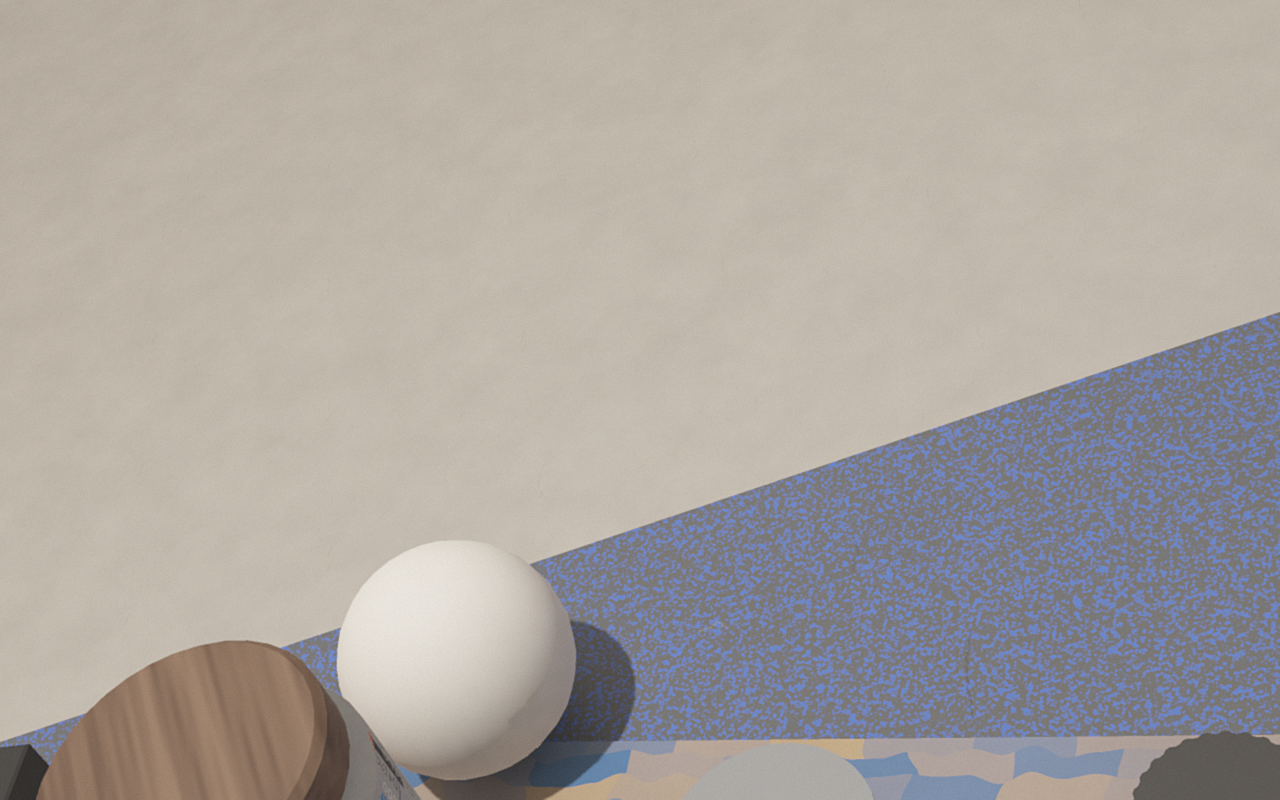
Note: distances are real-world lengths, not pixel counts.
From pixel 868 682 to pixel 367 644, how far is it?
0.451 ft

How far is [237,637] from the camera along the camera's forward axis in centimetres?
173.0

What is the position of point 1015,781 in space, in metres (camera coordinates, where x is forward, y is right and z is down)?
(0.537, 0.096, 0.098)

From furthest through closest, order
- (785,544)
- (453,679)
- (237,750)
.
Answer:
(785,544), (453,679), (237,750)

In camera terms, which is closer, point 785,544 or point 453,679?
point 453,679

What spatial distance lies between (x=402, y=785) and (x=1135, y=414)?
0.26 meters

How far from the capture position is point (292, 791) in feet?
1.38

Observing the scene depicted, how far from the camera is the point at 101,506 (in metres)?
1.92

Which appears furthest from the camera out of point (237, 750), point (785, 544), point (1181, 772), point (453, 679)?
point (785, 544)

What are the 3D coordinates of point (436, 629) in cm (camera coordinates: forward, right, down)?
(55.6, -5.4, 6.1)

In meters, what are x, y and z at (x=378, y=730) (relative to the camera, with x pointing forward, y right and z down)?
(0.566, -0.071, 0.089)

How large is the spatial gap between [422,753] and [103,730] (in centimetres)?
12.9

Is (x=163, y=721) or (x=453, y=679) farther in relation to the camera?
(x=453, y=679)

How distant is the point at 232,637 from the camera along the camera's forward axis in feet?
5.68

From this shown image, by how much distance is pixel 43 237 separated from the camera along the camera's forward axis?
2.29m

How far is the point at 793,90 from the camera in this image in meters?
2.00

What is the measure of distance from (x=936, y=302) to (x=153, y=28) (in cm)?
123.1

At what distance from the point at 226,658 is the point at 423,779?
0.538ft

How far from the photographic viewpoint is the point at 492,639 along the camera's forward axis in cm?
55.8

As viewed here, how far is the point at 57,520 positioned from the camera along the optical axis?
1925 mm

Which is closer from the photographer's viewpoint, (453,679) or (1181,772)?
(1181,772)

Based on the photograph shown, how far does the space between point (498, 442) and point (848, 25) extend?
1.892ft

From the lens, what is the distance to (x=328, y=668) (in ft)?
2.15
